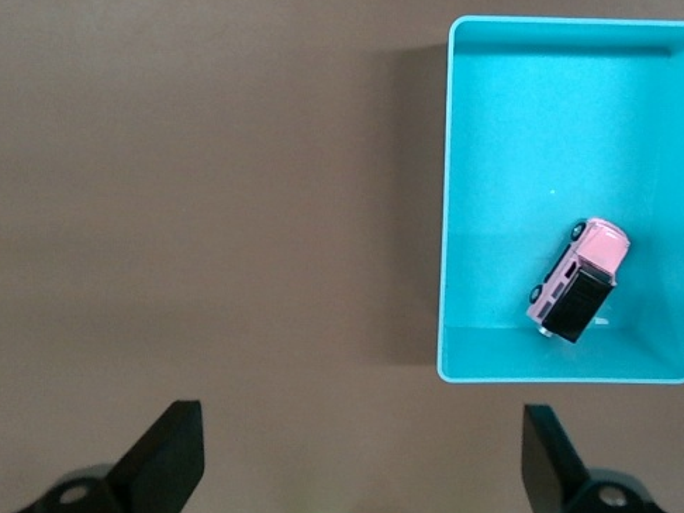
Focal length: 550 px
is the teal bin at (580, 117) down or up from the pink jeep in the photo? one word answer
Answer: up
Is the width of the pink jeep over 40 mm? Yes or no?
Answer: Yes
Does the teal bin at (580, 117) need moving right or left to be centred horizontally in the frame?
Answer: left
